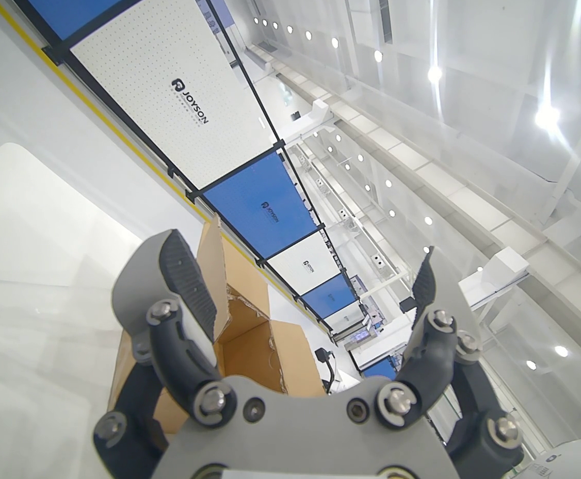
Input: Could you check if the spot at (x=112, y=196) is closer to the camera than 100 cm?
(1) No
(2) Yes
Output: (1) No
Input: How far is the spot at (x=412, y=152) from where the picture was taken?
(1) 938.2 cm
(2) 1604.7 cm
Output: (1) 938.2 cm
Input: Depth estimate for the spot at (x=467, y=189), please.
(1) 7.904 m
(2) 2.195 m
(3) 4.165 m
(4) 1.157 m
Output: (1) 7.904 m
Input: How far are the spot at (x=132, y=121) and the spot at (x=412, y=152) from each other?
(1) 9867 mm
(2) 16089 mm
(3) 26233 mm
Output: (1) 9867 mm
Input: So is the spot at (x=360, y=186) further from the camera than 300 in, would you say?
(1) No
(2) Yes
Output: (2) Yes
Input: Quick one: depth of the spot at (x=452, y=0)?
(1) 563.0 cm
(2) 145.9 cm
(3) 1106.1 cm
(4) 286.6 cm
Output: (1) 563.0 cm
